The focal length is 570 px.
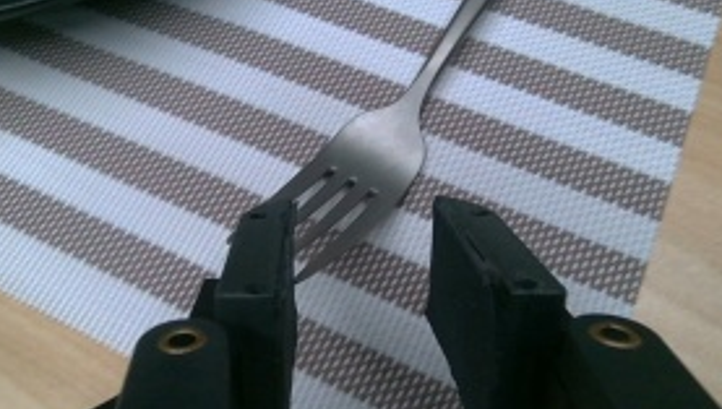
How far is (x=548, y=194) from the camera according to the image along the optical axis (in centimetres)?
14.3

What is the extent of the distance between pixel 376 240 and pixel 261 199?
1.21 inches

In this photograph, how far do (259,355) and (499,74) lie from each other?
0.372ft

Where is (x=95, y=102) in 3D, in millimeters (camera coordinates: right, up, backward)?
(-74, 28, -152)

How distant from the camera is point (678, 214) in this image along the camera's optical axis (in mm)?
142

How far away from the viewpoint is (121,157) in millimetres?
145

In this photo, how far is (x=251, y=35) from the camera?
0.161 meters

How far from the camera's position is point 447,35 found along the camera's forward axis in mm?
159

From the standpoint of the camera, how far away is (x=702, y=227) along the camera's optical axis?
0.462ft

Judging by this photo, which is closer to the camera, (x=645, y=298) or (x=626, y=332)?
(x=626, y=332)

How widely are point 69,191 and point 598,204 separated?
0.437 ft

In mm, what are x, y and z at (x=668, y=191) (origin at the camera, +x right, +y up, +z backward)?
(75, 3, -144)

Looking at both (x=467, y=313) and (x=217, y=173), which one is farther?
(x=217, y=173)

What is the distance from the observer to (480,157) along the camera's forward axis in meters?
0.147

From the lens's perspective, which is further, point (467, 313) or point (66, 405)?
point (66, 405)

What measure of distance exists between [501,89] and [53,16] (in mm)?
133

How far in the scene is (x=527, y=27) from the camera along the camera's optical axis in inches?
6.41

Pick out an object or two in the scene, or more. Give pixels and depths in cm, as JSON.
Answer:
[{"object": "striped mat", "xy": [572, 37], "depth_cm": 16.1}]
